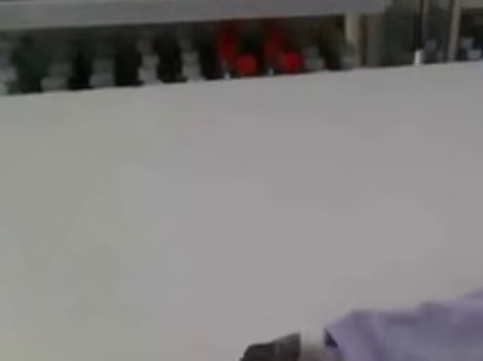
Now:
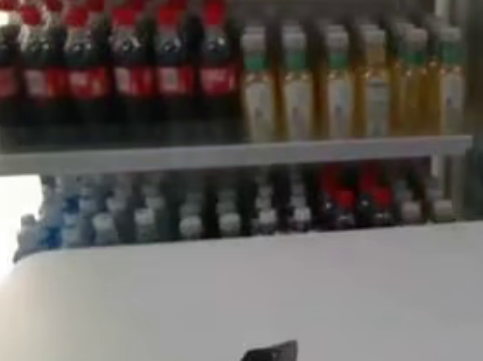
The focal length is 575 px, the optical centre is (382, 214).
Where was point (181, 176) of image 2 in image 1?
[39, 43]
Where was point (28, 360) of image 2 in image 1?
out of view
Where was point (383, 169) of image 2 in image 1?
[289, 33]
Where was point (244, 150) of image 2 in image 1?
[115, 3]
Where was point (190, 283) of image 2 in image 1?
[19, 150]
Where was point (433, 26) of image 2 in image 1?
out of view
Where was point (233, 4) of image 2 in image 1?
out of view
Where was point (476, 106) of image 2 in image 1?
out of view
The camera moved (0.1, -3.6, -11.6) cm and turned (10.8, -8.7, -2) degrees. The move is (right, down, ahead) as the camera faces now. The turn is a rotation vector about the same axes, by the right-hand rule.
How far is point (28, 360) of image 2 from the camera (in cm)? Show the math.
Same point in image 1: out of view, so can't triangulate
Depth ~ 39.2 cm
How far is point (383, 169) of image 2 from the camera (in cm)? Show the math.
Same point in image 1: (289, 33)
Lens distortion: small
Without the rotation = (289, 33) rotated by (-10.8, 8.7, 2) degrees = (383, 147)
Shift in y = 147 - 169 = -22 px
Pixels from centre = 147 - 214 = -67 px
Depth = (focal length * move down - pixels from centre * move ahead) / shift = (575 * (-3.6) - (-67) * (-11.6)) / (-22) = (-2070 - 777.2) / (-22) = -2847.2 / (-22) = 129.4 cm
